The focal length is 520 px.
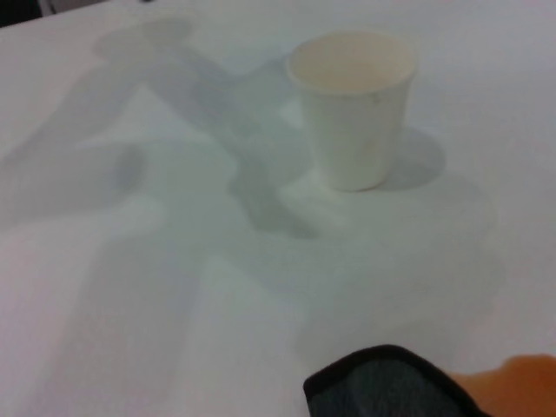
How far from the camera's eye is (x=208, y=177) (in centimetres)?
37.6

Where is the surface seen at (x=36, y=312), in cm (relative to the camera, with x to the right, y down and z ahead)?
(-14.3, 5.9, 30.7)

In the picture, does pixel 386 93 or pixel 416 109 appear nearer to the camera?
pixel 386 93

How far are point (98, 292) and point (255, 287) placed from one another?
0.308ft

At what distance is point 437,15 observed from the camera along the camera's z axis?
0.511m

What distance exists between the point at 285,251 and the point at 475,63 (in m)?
0.250

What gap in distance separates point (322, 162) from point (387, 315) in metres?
0.109

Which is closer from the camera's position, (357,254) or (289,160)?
(357,254)

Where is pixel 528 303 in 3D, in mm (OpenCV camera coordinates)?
(128, 49, 278)

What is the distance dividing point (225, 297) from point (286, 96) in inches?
8.03

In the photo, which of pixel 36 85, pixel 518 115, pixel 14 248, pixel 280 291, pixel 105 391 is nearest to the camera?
pixel 105 391

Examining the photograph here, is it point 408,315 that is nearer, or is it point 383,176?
point 408,315

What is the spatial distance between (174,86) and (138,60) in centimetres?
6.7

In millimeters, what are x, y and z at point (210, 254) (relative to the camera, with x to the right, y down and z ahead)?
(-45, 27, 325)

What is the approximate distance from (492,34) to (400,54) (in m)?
0.211

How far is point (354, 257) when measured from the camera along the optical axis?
0.311m

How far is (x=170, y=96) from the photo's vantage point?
0.457m

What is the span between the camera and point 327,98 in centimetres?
29.0

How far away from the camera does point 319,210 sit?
0.342 m

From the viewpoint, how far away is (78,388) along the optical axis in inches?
10.63

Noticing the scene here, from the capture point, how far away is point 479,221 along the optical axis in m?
0.322

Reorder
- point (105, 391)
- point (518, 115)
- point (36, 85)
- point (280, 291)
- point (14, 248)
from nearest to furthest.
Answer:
1. point (105, 391)
2. point (280, 291)
3. point (14, 248)
4. point (518, 115)
5. point (36, 85)

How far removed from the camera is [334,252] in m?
0.316
